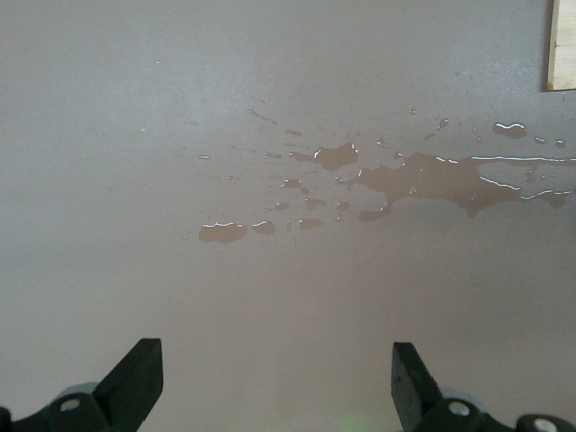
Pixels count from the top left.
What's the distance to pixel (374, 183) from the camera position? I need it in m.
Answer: 0.563 m.
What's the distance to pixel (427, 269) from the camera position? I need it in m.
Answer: 0.590 m.
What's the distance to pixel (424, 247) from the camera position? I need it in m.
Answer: 0.581 m.
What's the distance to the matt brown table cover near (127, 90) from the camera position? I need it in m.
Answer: 0.558 m.
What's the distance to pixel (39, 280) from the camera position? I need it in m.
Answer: 0.648 m.
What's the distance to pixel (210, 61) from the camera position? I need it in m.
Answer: 0.538 m.
